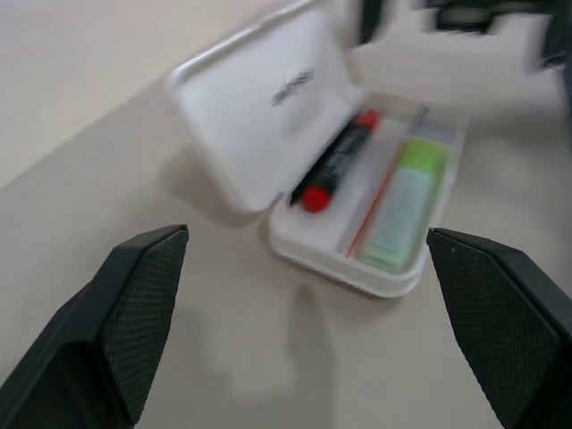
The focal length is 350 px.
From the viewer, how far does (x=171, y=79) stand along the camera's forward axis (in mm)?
162

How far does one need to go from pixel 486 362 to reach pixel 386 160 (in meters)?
0.19

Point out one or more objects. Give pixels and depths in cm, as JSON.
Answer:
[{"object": "red marker", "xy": [335, 164], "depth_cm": 22.8}, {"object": "pale green highlighter", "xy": [404, 201], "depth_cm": 22.1}]

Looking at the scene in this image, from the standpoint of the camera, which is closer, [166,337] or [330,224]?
[166,337]

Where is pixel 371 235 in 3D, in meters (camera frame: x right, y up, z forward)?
(0.050, -0.011, 0.201)

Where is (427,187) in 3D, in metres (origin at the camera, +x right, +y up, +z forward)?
(0.095, 0.019, 0.230)

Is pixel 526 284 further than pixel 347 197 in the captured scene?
No

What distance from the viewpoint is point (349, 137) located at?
250 millimetres

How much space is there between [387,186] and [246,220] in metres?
0.10

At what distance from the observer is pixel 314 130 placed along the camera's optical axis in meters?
0.24

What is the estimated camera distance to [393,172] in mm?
240

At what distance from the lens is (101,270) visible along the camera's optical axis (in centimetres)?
6.9

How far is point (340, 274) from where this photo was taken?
18.2 cm

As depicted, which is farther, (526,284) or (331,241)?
(331,241)

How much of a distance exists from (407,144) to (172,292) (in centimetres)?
22.6

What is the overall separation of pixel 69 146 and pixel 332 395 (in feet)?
0.87

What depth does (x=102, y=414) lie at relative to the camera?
0.202 ft

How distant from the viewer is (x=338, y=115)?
26.0 centimetres
